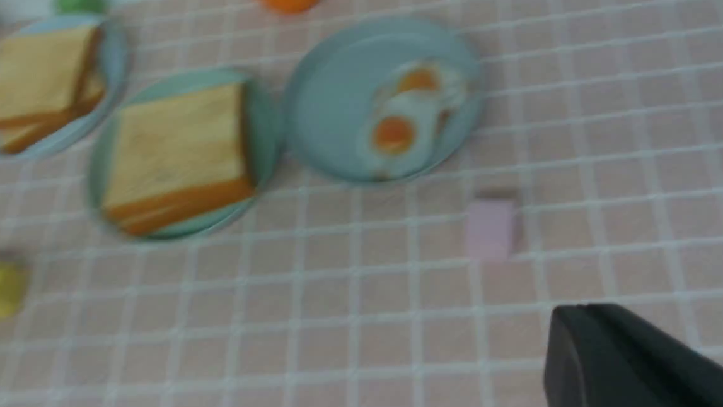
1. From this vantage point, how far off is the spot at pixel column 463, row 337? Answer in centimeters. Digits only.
42.1
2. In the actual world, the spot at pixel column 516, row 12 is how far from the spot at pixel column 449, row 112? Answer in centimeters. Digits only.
13.4
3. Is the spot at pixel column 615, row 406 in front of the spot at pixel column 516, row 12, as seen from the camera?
yes
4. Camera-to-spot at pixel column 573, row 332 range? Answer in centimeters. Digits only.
9.8
